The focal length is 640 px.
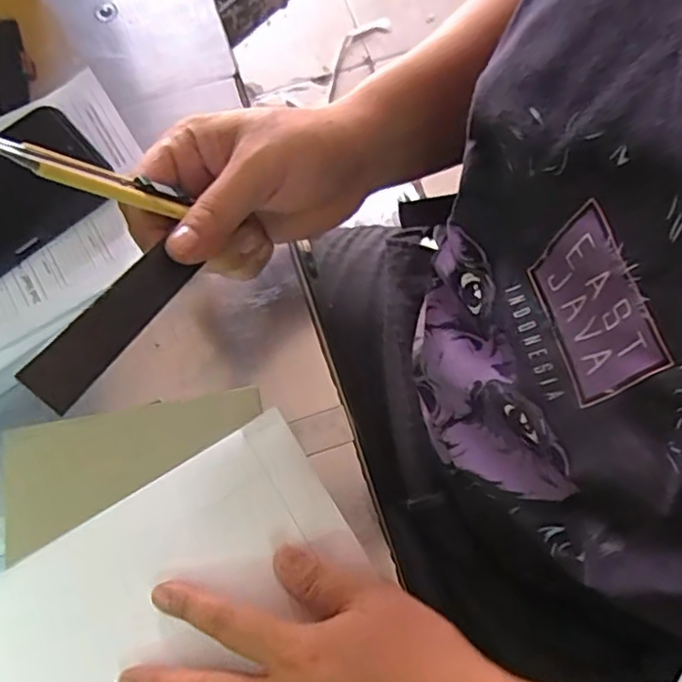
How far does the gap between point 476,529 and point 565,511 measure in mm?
149

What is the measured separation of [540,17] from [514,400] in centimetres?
16.0

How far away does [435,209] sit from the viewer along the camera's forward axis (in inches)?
21.09

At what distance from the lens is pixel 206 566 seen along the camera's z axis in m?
0.35

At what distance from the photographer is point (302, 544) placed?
35.4 centimetres

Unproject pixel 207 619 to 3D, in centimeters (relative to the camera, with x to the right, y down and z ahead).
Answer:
(-6.8, 14.3, 32.9)

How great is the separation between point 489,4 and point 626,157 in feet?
0.71

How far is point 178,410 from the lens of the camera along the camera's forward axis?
385 millimetres

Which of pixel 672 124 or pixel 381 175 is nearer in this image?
pixel 672 124

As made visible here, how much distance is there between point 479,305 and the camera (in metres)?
0.31

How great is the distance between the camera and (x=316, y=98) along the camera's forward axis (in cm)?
140.6

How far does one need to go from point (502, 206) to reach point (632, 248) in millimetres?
85

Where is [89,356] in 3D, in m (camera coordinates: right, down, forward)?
(-0.103, 0.007, 0.265)

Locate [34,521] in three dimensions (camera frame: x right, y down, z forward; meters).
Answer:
(-0.174, 0.104, 0.368)

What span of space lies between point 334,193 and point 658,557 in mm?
229

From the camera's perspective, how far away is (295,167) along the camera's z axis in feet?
1.04

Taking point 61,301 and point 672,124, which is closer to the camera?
point 672,124

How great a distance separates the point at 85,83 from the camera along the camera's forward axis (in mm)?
430

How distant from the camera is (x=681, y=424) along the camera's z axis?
212 millimetres

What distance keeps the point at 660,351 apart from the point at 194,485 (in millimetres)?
260
